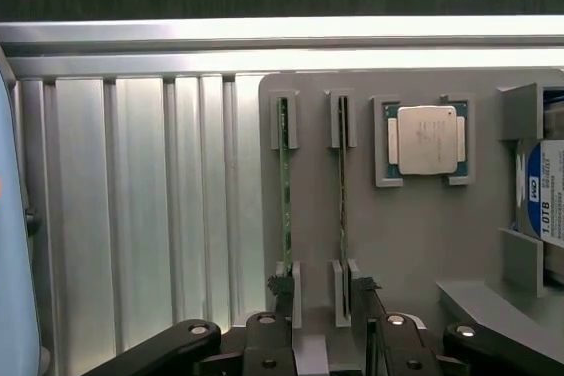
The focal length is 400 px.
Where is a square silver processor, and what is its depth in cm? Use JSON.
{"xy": [426, 127], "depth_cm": 24.6}
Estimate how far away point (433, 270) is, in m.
0.264
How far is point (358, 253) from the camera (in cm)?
26.1
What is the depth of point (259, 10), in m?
1.097
